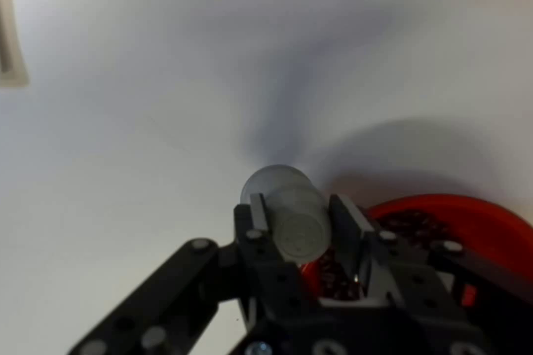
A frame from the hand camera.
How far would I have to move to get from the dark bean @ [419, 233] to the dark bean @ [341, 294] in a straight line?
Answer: 7.3 cm
